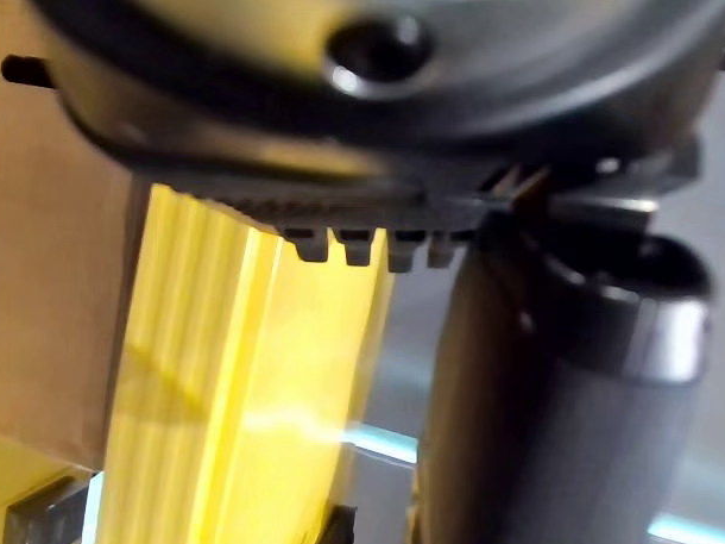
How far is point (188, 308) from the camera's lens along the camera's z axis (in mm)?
149

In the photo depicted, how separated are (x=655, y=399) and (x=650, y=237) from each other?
0.079 ft

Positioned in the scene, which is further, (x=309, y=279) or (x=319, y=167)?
(x=309, y=279)

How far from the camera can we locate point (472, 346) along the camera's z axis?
0.06 m

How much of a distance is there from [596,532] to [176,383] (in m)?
0.15

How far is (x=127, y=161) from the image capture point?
5.6cm

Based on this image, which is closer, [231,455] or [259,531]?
[231,455]

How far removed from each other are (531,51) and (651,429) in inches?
2.04

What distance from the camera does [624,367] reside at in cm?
4.3

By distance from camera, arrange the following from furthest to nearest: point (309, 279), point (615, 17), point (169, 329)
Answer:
point (309, 279)
point (169, 329)
point (615, 17)

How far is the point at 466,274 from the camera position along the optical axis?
0.213 feet

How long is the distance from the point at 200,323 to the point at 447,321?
0.378ft

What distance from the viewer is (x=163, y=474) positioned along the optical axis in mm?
153

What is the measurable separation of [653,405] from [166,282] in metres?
0.16

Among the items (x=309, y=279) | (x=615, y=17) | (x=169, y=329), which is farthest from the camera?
(x=309, y=279)

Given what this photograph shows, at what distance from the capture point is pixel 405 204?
63 mm

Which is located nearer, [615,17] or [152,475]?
[615,17]

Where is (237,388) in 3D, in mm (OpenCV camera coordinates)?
(-55, 52, 158)

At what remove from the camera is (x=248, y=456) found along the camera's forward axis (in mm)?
180

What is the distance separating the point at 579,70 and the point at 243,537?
0.25 meters

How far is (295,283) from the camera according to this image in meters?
0.19

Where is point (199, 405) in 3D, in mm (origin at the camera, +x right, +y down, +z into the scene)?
(-68, 56, 150)

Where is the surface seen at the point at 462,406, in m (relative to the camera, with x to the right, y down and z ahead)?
(0.018, 0.024, 0.060)
